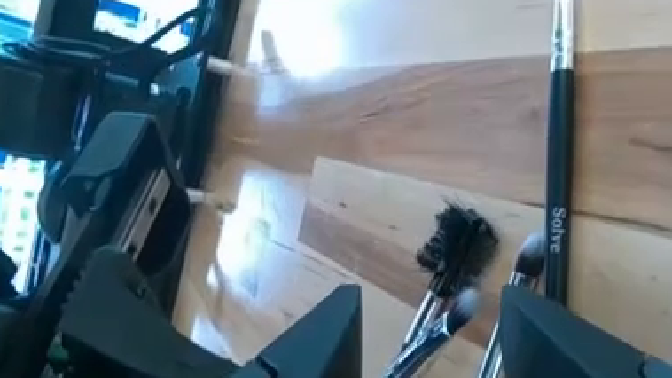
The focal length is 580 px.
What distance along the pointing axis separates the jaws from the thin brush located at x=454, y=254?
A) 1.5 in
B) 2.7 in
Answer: B) 2.7 in
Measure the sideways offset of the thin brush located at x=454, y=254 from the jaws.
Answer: 0.4 in right
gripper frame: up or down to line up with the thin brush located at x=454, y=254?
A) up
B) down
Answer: B) down
